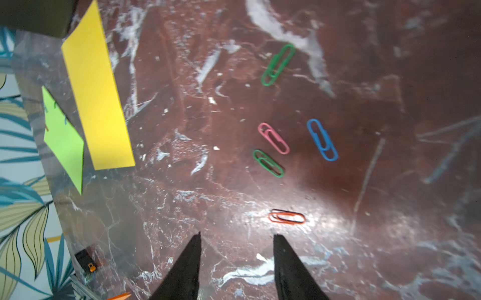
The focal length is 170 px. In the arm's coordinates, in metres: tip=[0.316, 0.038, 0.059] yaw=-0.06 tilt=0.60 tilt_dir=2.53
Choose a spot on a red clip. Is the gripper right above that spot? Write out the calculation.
Red clip: at (286, 216)
Where the gripper would land: (269, 204)
Offset right in the picture ≈ 0.014 m
Offset up in the picture ≈ -0.005 m
Picture right, in the arm's axes = (cos(yaw), sin(yaw)) = (cos(-0.06), sin(-0.06)) = (0.998, -0.060)
Picture up, in the arm's axes = (-sin(yaw), cos(yaw)) = (0.060, 0.998)
Move = offset right × picture right + offset up × picture up = 0.014 × (0.998, -0.060) + (-0.005) × (0.060, 0.998) = (0.014, -0.006) m
New position = tip + move = (0.316, 0.038) + (0.014, -0.006) = (0.330, 0.032) m
Distance to move = √(0.014² + (-0.006)²) = 0.015 m
Lined up (within 0.02 m)? 0.015 < 0.02, so yes
